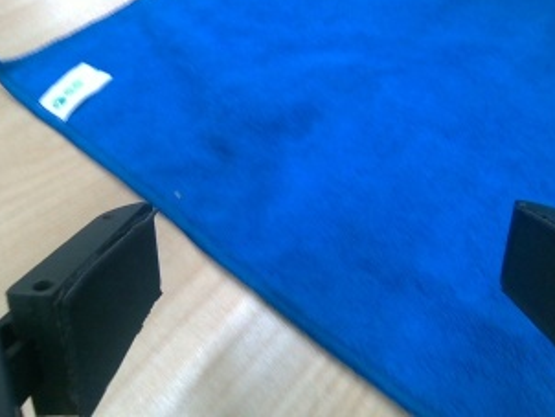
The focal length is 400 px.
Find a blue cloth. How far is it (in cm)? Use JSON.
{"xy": [331, 114], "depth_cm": 20.1}
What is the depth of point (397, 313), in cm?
14.9
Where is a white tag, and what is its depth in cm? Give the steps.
Pixel: (85, 79)
Edge pixels: (49, 110), (95, 70)
Span in pixels = √((95 − 49)² + (110 − 70)²) = 61 px
True span ≈ 3.3 cm
Distance = focal length × true span ÷ span in pixels = 400 × 3.3 ÷ 61 = 21.6 cm
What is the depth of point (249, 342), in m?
0.145
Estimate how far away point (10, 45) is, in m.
0.229
